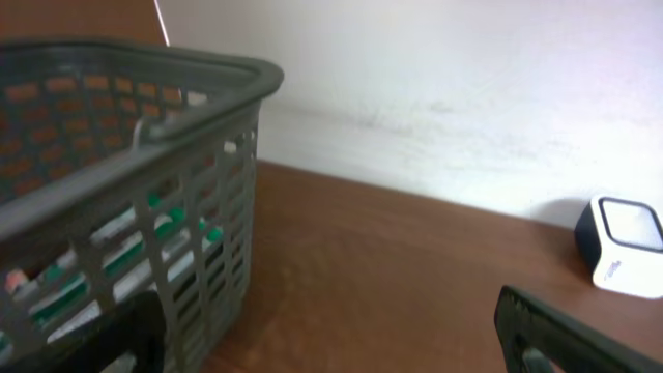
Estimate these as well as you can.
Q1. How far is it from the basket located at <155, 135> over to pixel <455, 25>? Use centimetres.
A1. Roughly 47.6 centimetres

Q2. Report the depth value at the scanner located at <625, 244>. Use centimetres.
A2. Roughly 44.8 centimetres

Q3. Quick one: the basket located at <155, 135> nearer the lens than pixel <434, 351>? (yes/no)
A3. Yes

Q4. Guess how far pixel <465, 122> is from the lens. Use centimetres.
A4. Roughly 56.2 centimetres

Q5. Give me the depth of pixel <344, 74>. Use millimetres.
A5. Roughly 594 millimetres

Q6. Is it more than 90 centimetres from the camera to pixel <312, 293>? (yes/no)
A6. No

